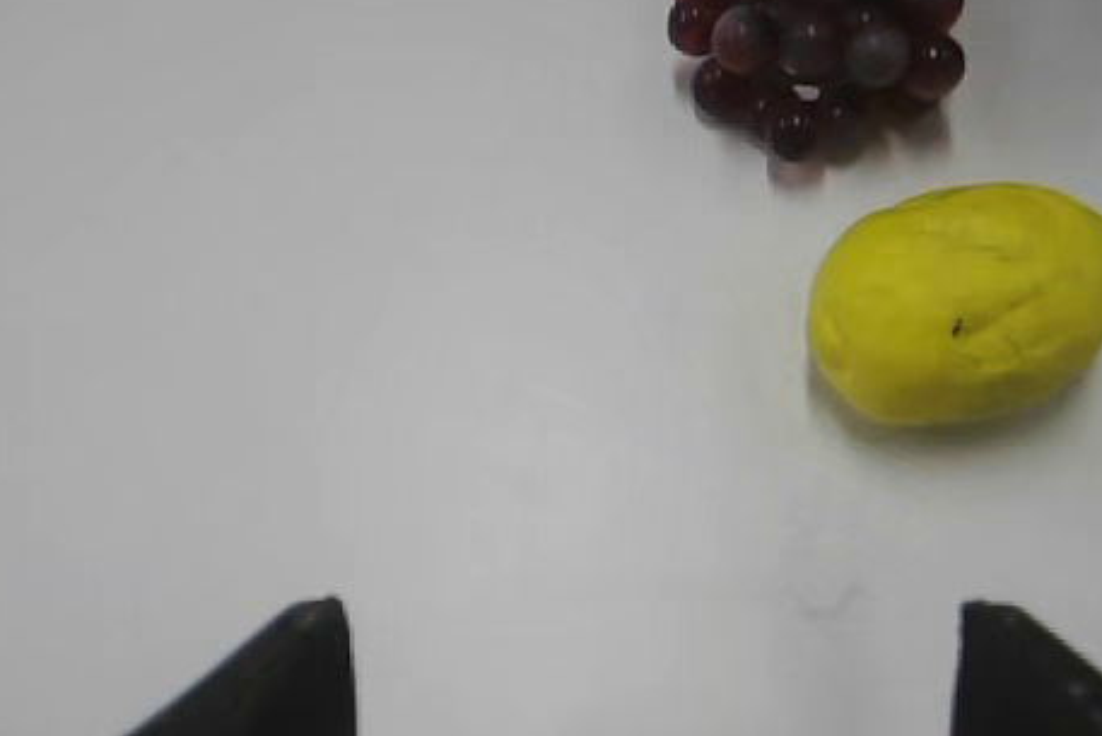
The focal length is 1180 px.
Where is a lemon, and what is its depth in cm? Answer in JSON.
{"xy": [965, 300], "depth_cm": 28.9}
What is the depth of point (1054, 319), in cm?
29.2
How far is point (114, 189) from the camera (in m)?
0.385
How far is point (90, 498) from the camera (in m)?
0.347
